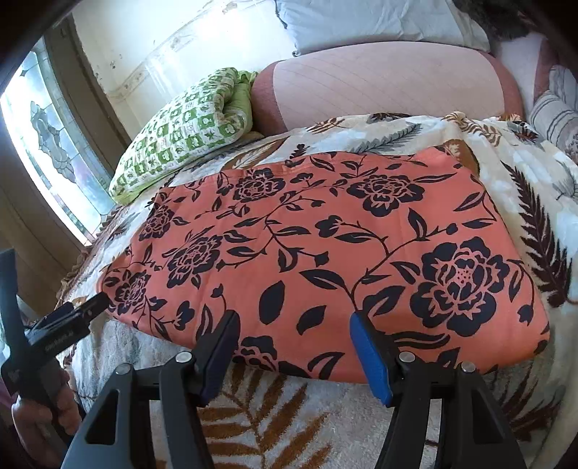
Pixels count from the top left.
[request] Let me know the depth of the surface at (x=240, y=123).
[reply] 45.4 centimetres
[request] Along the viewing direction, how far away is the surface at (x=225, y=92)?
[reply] 46.3 centimetres
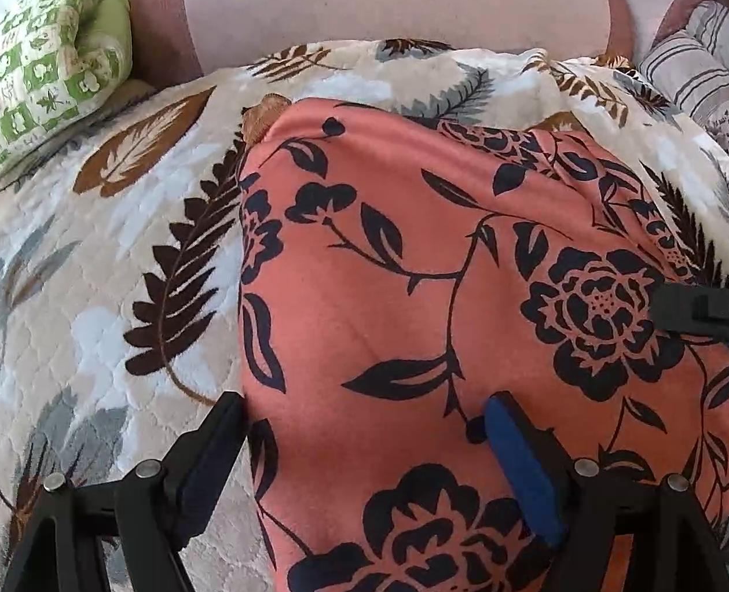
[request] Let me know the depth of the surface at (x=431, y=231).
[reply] 13.0 centimetres
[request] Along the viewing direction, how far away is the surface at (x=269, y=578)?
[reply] 10.7 centimetres
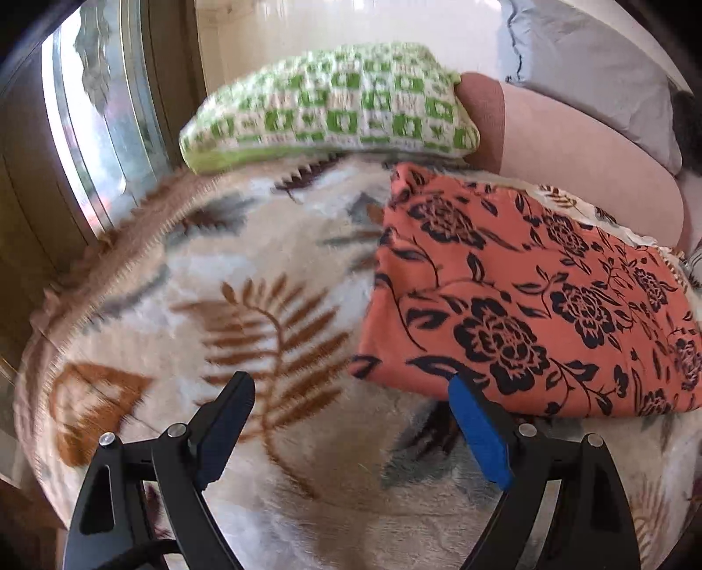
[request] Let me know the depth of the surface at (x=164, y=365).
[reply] 16.3 centimetres
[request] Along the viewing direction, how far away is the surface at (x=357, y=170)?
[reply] 35.7 centimetres
